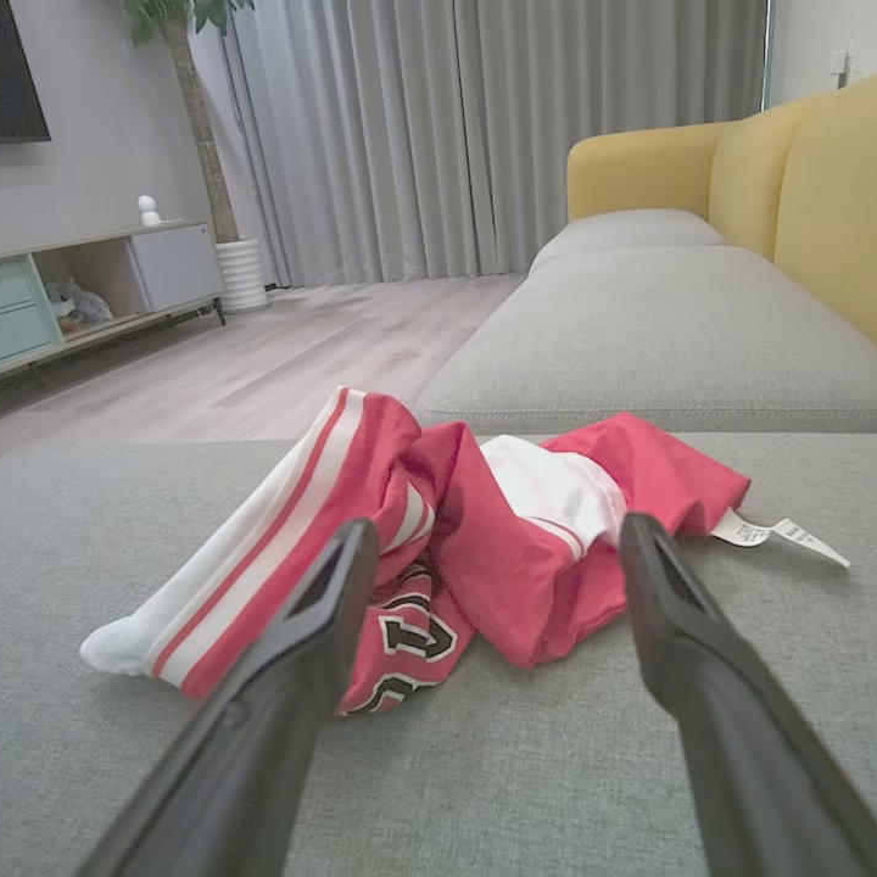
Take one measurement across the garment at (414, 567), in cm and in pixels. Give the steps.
True size ≈ 10.4 cm
Edges: (402, 698), (427, 429)
Apparent size = √((427 − 402)² + (698 − 429)²) = 270 px
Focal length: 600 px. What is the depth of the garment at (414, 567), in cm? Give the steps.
Depth = focal length × true size ÷ apparent size = 600 × 10.4 ÷ 270 = 23.1 cm
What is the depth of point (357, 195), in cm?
365.0
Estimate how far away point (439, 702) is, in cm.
22.7
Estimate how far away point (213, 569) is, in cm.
22.4
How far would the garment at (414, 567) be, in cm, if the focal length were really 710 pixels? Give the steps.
Depth = focal length × true size ÷ apparent size = 710 × 10.4 ÷ 270 = 27.3 cm
